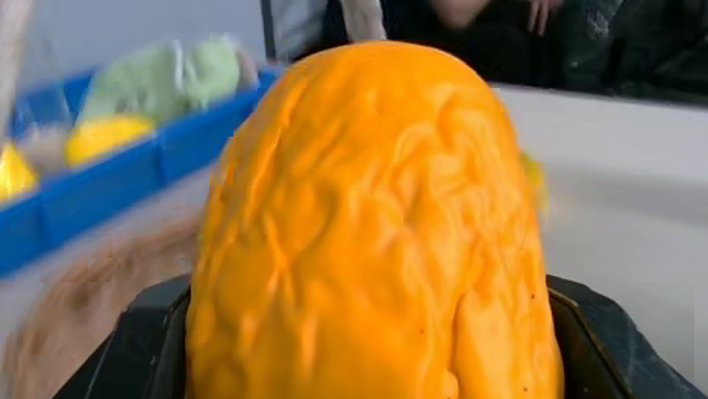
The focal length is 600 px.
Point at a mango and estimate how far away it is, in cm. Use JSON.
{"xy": [375, 334], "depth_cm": 6.2}
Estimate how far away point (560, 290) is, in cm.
7.7
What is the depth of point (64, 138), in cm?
58.6
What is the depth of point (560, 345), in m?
0.075
